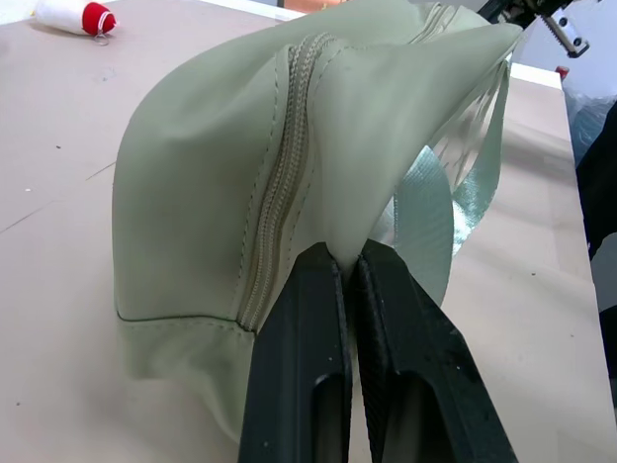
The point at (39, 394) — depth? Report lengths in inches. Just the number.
7.1
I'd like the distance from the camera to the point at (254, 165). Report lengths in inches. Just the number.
4.2
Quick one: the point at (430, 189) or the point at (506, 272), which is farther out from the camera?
point at (506, 272)
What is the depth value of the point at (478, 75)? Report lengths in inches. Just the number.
4.1
